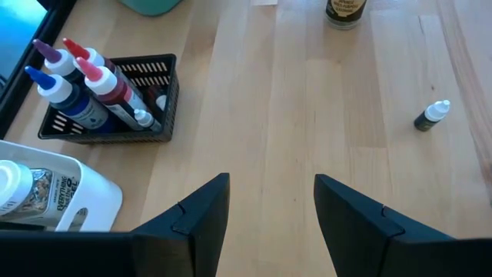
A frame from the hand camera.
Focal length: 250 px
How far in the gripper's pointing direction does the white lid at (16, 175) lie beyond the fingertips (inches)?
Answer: 3.0
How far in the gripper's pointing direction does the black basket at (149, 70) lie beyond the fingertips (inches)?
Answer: 9.7
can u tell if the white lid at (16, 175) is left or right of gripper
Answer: left
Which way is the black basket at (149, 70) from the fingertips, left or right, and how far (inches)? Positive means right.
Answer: -5.6
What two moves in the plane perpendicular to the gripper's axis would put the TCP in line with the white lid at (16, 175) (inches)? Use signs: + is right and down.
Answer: -7.7, 1.5
